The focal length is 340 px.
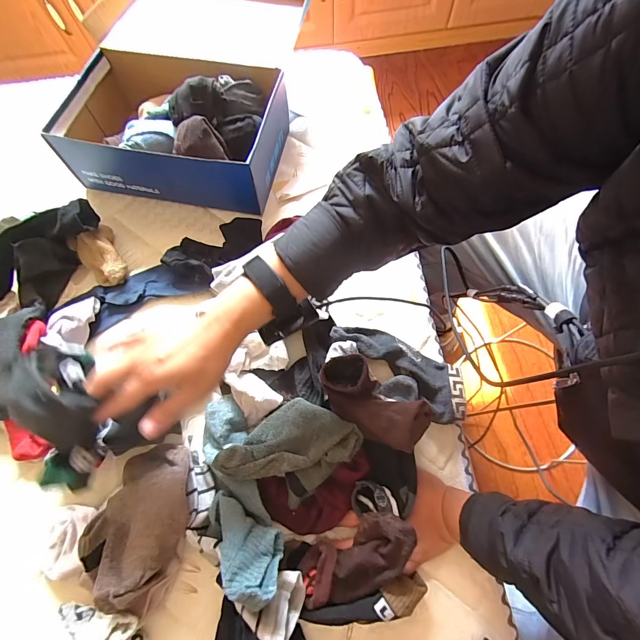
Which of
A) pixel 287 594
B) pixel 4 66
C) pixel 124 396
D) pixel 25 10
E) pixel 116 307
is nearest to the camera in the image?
pixel 124 396

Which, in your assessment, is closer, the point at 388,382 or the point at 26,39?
the point at 388,382

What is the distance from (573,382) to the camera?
0.360 meters

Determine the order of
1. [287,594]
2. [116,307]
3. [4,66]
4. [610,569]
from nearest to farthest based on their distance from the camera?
[610,569] < [287,594] < [116,307] < [4,66]

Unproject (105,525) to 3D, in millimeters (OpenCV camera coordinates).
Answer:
(-230, 220, 366)

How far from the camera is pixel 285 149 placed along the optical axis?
60.7 centimetres

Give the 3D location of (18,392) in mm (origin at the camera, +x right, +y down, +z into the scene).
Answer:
(-265, 63, 300)

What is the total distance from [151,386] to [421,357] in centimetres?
33.1

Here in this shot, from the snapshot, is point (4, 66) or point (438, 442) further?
point (4, 66)

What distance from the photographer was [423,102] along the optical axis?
4.189 ft

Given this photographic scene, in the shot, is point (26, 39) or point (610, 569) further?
point (26, 39)

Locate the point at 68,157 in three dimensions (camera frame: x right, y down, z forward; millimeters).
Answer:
(-374, -242, 508)

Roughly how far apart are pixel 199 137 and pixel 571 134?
425 mm

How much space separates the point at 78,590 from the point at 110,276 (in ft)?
1.249

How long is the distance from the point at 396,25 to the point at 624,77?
4.736 feet

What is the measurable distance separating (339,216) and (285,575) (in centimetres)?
37.0

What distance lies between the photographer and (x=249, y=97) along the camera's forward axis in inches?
21.17

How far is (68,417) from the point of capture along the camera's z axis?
302 millimetres

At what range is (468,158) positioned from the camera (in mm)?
245

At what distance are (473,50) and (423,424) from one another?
1581mm

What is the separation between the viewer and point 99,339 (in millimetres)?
482

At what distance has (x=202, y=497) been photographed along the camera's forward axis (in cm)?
40.1

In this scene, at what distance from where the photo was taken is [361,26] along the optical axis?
124.1 centimetres
